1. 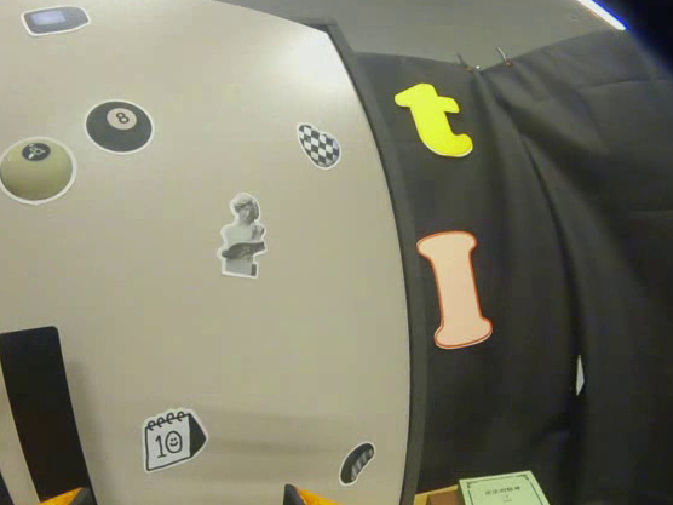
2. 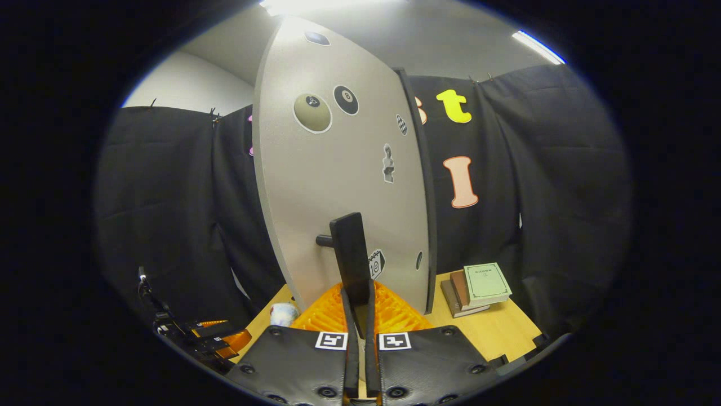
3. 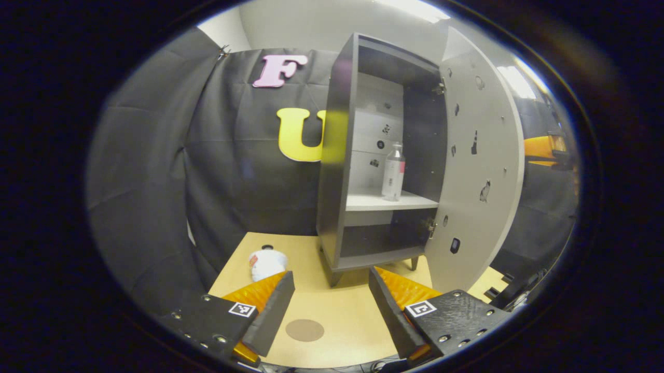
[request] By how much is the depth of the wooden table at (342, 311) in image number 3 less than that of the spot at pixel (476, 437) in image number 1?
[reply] 497 mm
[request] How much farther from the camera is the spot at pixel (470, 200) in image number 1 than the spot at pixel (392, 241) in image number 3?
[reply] 376 mm
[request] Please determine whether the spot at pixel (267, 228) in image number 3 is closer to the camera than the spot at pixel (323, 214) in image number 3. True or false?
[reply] false
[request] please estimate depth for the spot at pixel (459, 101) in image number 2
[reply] 506 mm
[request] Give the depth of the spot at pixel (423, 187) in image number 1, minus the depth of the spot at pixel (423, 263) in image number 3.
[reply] 334 mm
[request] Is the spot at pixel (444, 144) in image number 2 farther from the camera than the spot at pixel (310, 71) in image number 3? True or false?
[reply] false
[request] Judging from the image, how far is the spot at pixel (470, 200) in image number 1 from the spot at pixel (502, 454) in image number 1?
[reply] 772 mm
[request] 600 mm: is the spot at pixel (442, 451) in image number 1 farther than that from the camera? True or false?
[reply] true
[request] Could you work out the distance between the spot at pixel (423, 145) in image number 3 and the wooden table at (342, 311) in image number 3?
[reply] 765 mm
